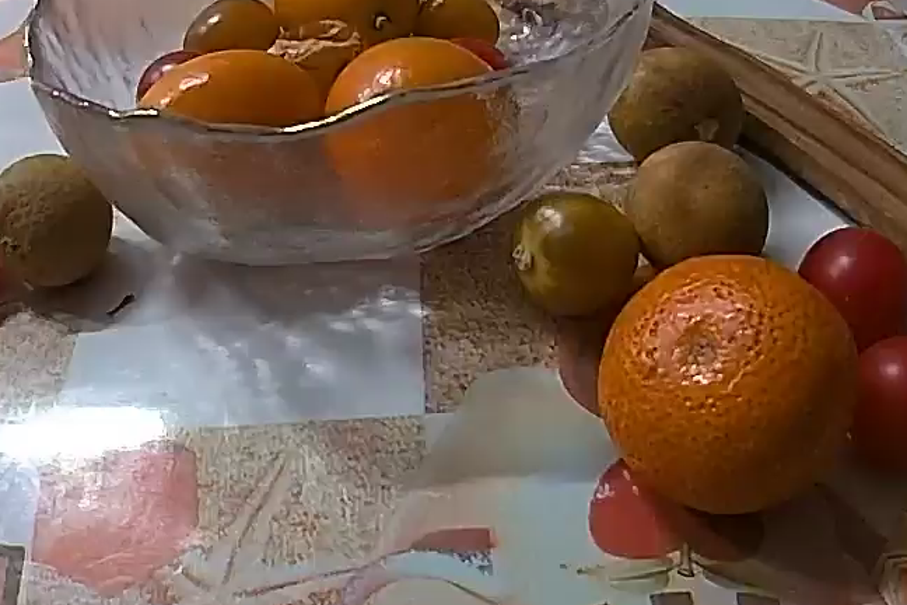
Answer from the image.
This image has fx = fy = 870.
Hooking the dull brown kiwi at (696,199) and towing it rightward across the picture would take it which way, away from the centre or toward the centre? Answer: away from the centre
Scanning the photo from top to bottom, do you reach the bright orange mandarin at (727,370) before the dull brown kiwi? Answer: no
